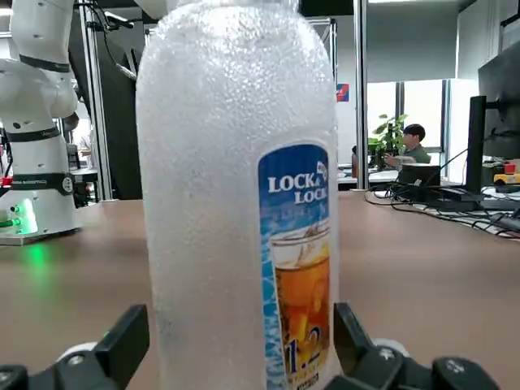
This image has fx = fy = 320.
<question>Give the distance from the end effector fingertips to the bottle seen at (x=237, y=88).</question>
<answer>Around 104 millimetres, I'd say.</answer>
